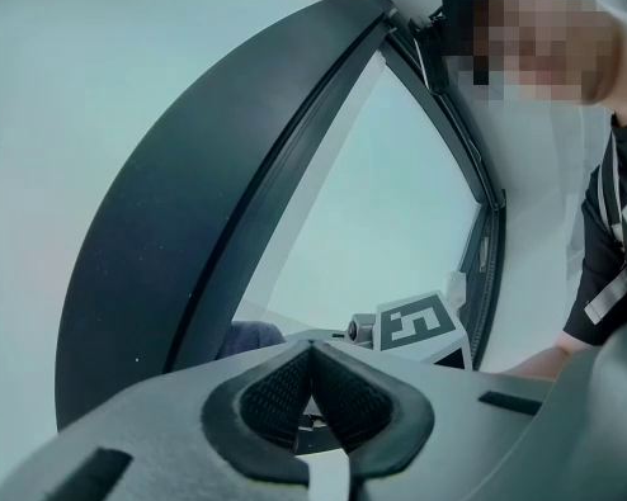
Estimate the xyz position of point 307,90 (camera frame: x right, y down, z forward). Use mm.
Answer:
(-4, -145, 143)

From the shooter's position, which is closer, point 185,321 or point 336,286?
point 185,321

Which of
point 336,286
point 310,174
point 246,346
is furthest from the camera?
point 336,286

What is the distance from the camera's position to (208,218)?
0.111 metres

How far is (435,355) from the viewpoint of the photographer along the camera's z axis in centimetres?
9.0

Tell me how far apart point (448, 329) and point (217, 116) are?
20.6 cm

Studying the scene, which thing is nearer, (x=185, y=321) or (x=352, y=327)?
(x=185, y=321)

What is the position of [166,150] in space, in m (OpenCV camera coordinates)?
(-0.090, -0.062, 0.092)

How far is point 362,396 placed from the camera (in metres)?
0.067

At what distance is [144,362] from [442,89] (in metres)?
0.715

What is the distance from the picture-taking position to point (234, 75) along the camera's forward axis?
0.356 feet

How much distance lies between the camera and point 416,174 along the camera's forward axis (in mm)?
490

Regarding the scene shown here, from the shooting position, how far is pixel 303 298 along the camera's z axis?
15.53 inches

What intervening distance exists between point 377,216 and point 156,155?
439 millimetres

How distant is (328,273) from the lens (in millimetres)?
411

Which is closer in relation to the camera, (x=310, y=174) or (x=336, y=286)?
(x=310, y=174)

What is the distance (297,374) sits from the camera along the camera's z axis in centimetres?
8.8

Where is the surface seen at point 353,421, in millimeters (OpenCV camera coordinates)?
(19, 79, 70)

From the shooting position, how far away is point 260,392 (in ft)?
0.210

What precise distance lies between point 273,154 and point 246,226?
62mm

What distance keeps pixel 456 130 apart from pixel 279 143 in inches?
24.33

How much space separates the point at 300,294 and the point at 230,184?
0.305 metres

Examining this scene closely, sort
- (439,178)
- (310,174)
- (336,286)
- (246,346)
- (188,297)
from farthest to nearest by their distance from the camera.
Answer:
1. (439,178)
2. (336,286)
3. (310,174)
4. (246,346)
5. (188,297)
